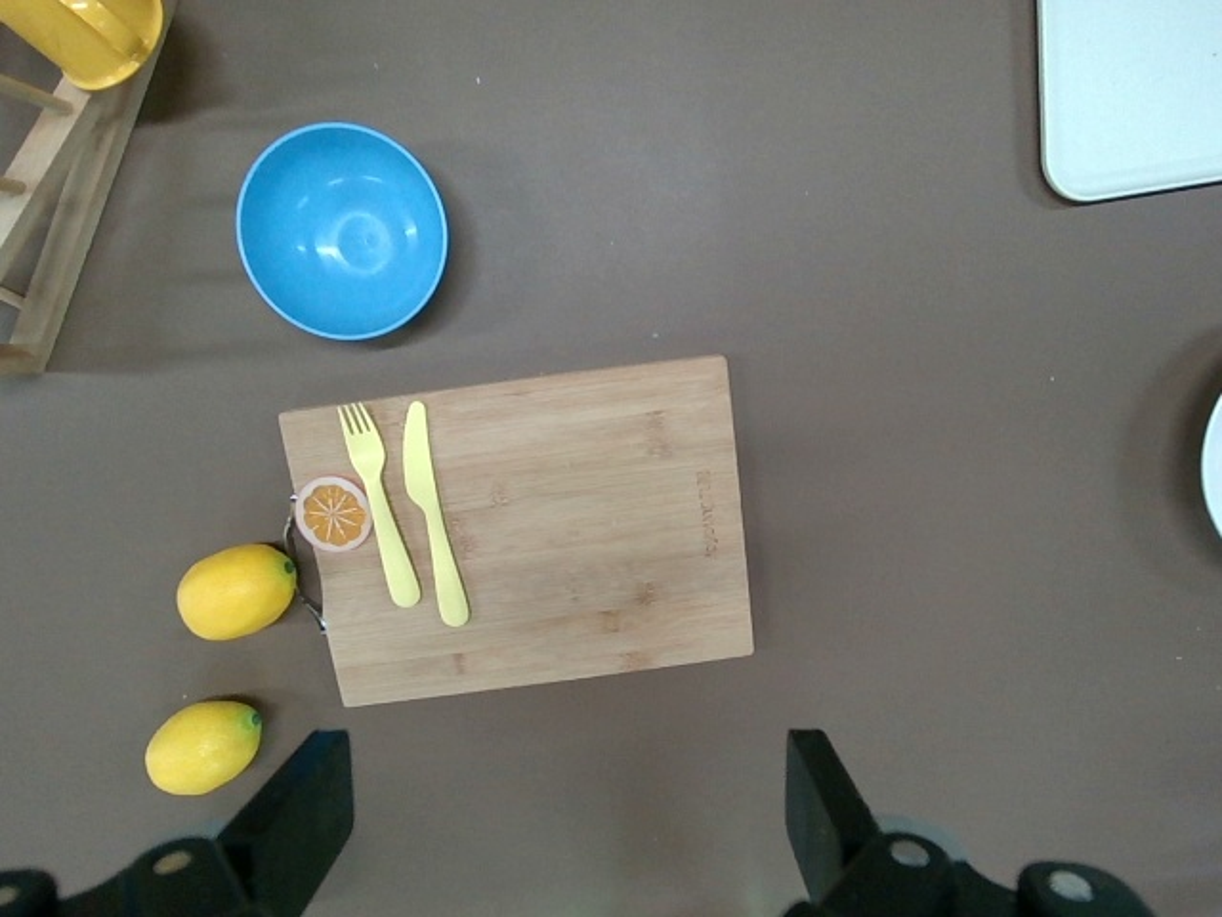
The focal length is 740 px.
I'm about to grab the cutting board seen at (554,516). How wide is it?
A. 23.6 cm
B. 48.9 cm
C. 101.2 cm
A
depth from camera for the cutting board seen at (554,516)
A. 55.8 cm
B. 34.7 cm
A
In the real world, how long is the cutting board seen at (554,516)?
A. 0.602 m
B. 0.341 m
B
